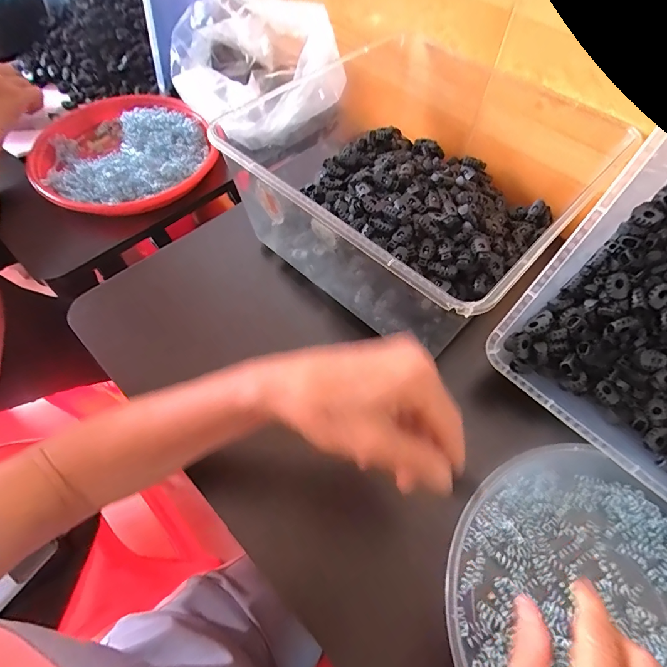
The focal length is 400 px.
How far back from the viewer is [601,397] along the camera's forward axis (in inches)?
13.79

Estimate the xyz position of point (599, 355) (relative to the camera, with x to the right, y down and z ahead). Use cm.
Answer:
(23.5, 2.0, 35.7)

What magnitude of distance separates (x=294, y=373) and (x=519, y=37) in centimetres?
43.9

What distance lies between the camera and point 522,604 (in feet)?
0.773

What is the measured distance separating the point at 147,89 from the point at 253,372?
62.3 centimetres

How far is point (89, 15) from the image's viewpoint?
0.701m

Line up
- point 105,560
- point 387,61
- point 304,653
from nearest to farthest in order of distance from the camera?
point 304,653 < point 387,61 < point 105,560

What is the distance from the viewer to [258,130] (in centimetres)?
51.2

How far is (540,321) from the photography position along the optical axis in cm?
35.9

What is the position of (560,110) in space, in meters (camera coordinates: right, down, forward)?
(0.241, -0.237, 0.430)

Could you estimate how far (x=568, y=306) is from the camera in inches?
14.38

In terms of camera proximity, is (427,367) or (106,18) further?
(106,18)

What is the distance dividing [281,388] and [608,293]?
304 mm

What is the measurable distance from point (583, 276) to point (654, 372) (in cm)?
9.8

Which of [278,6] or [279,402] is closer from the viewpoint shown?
[279,402]

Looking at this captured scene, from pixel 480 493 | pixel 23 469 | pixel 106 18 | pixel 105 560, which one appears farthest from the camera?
pixel 106 18

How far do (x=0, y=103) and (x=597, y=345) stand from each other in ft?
2.565

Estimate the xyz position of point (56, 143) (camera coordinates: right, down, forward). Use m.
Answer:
(-0.385, -0.265, 0.562)

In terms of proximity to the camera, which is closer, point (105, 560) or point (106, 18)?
point (105, 560)

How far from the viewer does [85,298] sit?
1.473 feet

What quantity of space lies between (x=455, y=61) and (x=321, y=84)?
6.40 inches

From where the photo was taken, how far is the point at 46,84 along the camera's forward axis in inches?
26.53

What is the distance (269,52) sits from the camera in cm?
60.1
